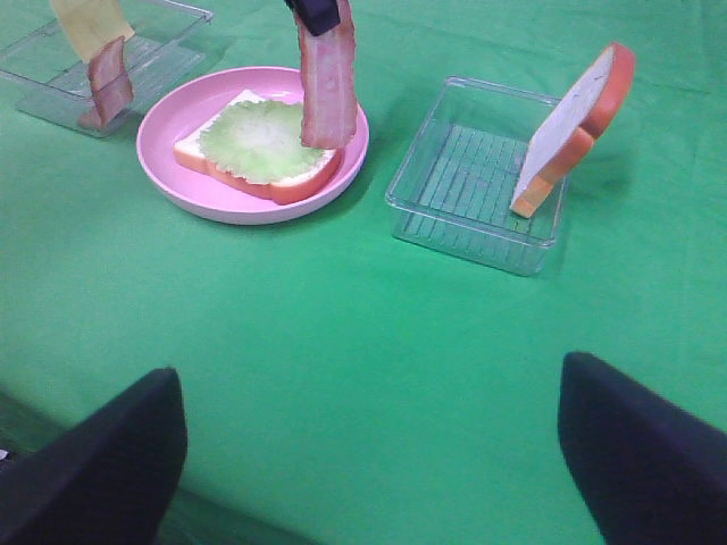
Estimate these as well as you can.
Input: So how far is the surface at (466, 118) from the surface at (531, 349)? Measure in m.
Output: The real-world distance between the surface at (466, 118) and the surface at (531, 349) is approximately 0.28 m.
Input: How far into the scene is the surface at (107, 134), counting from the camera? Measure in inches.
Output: Measured from the camera, the surface at (107, 134) is 22 in away.
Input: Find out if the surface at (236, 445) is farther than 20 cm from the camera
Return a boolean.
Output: true
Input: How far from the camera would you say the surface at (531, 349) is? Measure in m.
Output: In camera coordinates, the surface at (531, 349) has a depth of 0.41 m.
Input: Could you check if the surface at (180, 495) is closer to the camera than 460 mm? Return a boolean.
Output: true
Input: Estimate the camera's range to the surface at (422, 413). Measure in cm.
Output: Relative to the camera, the surface at (422, 413) sits at a depth of 38 cm.
